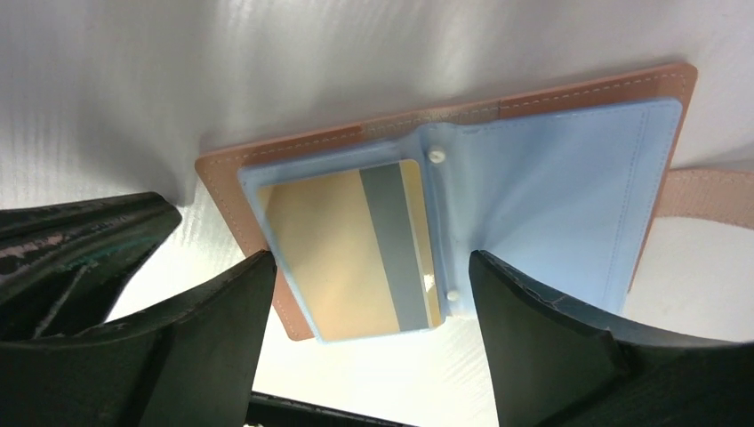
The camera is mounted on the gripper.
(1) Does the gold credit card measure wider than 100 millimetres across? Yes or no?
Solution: no
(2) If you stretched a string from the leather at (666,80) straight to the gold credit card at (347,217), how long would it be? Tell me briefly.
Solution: Close to 110 millimetres.
